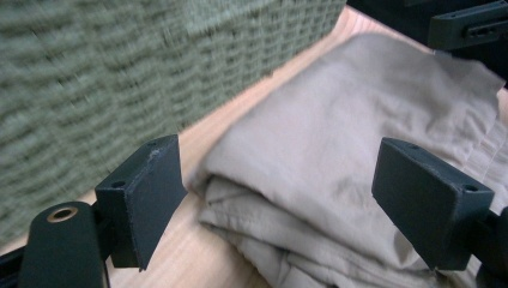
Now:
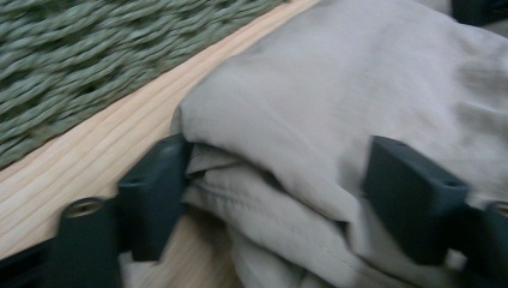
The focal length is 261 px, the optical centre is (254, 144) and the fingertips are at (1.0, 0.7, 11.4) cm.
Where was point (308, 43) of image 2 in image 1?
[286, 111]
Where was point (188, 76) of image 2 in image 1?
[204, 130]
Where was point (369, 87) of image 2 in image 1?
[323, 142]
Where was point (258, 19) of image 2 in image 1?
[250, 90]
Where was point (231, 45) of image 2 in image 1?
[233, 108]
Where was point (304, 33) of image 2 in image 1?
[281, 103]
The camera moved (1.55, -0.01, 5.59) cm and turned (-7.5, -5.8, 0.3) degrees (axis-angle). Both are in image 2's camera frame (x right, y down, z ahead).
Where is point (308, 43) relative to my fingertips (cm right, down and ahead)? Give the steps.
Same point in image 1: (286, 111)
Lens distortion: small
Corrected for the turn = (286, 111) rotated by (7.5, 5.8, -0.3) degrees = (314, 74)
Parallax in y = 74 - 43 = 31 px
Pixels from centre = 74 - 144 = -70 px
Depth = (focal length * move down - pixels from centre * move ahead) / parallax = (261 * (-0.01) - (-70) * 5.59) / 31 = (-2.61 - (-391.3)) / 31 = 388.69 / 31 = 12.5 cm
Right of the camera = (x - centre x) * depth / focal length = (308 - 254) * 12.5 / 261 = 2.6 cm
Down from the camera = (y - centre y) * depth / focal length = (43 - 144) * 12.5 / 261 = -4.8 cm
Offset = (right, down, depth) - fingertips = (2.6, -4.8, 12.5) - (1.0, 0.7, 11.4) = (1.6, -5.5, 1.1) cm
Between the fingers? no
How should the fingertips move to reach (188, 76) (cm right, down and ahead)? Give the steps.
Same point in image 1: (204, 130)
Lens distortion: small
Corrected for the turn = (204, 130) rotated by (7.5, 5.8, -0.3) degrees = (230, 96)
Parallax in x = 230 - 188 = 42 px
Pixels from centre = 230 - 254 = -24 px
Depth = (focal length * move right - pixels from centre * move ahead) / parallax = (261 * 1.55 - (-24) * 5.59) / 42 = (404.55 - (-134.16)) / 42 = 538.71 / 42 = 12.8 cm
Right of the camera = (x - centre x) * depth / focal length = (188 - 254) * 12.8 / 261 = -3.2 cm
Down from the camera = (y - centre y) * depth / focal length = (76 - 144) * 12.8 / 261 = -3.3 cm
Offset = (right, down, depth) - fingertips = (-3.2, -3.3, 12.8) - (1.0, 0.7, 11.4) = (-4.2, -4.0, 1.4) cm
Between the fingers? no
